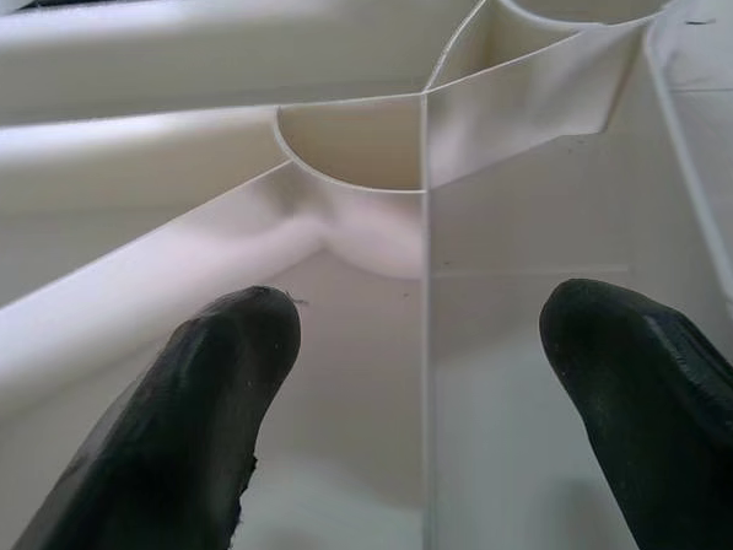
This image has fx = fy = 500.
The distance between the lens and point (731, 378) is 6 centimetres.
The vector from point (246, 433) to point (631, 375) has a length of 6 centimetres.
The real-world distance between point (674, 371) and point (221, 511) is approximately 6 centimetres.
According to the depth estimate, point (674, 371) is 6 centimetres from the camera.
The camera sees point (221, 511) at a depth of 7 centimetres.
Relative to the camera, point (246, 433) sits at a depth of 8 centimetres.
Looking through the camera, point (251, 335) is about 8 centimetres away.
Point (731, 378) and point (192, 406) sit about 7 centimetres from each other.
